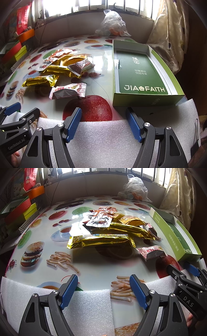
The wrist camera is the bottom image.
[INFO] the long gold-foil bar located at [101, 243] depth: 0.144 meters.
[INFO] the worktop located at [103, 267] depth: 0.132 meters.
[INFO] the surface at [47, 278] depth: 0.117 meters.
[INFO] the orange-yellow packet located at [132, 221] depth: 0.188 meters.
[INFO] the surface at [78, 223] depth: 0.215 meters.
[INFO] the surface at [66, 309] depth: 0.084 meters.
